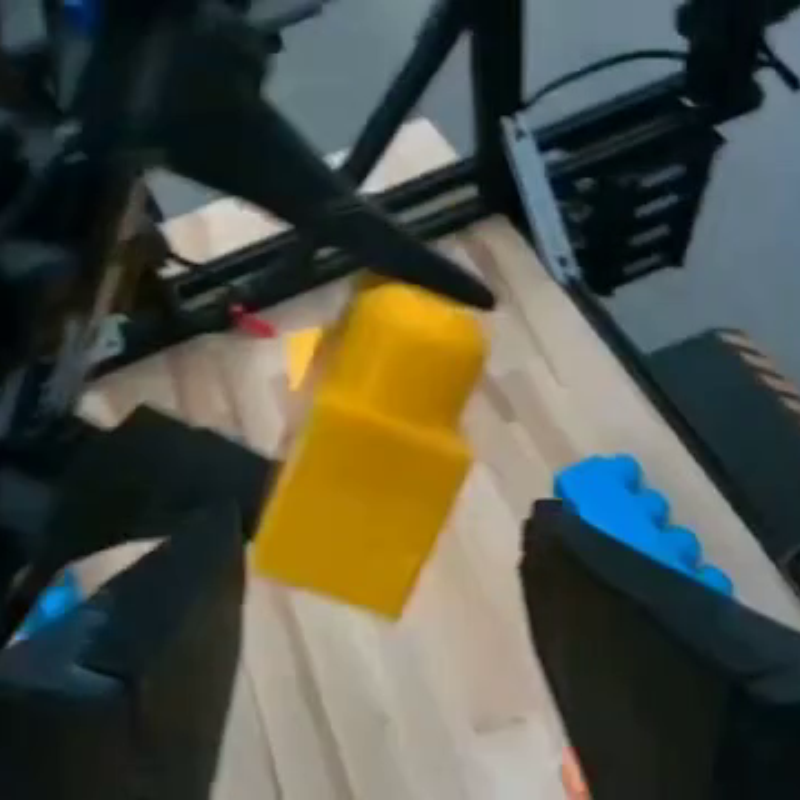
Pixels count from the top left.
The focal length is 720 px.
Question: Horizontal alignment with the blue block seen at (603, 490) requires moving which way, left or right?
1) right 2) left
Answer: 1

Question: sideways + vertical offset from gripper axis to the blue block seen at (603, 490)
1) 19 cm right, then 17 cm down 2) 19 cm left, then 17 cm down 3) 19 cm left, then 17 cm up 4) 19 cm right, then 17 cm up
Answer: 1

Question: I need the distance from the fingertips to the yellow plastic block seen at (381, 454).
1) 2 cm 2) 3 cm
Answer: 1

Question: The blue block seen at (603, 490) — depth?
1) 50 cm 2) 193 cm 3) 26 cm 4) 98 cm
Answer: 1

